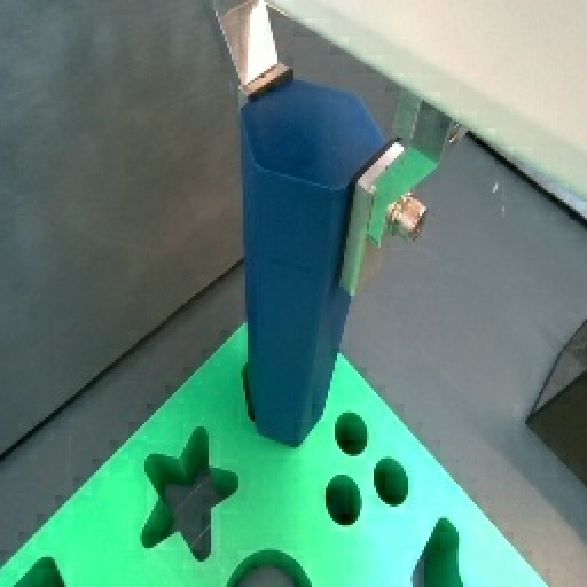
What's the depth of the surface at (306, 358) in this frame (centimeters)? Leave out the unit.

16

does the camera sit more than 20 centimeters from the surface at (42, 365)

yes

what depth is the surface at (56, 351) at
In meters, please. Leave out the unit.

0.26

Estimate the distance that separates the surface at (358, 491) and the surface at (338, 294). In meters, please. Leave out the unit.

0.11

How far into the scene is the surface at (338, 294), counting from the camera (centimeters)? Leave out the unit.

15

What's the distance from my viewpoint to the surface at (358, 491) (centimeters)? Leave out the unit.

22

